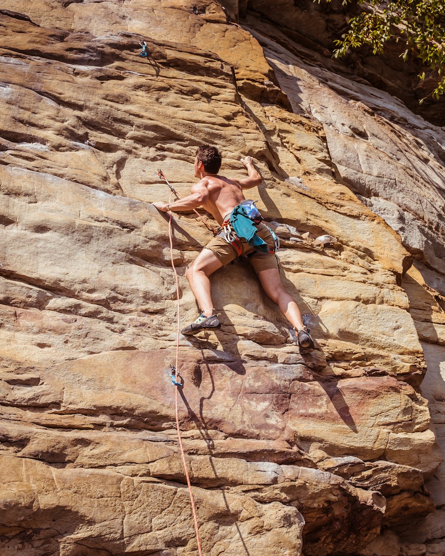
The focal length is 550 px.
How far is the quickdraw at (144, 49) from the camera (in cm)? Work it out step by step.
Edges: (144, 41), (142, 57)
Real span: about 22.7 cm
Apparent span = sqrt((144 - 142)^2 + (57 - 41)^2) = 16 px
Depth = focal length * real span / apparent span = 550 * 22.7 / 16 = 780.3 cm
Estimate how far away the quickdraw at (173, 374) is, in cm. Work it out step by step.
Edges: (171, 363), (178, 386)
Real span: about 21.5 cm
Apparent span = sqrt((178 - 171)^2 + (386 - 363)^2) = 24 px
Depth = focal length * real span / apparent span = 550 * 21.5 / 24 = 492.7 cm
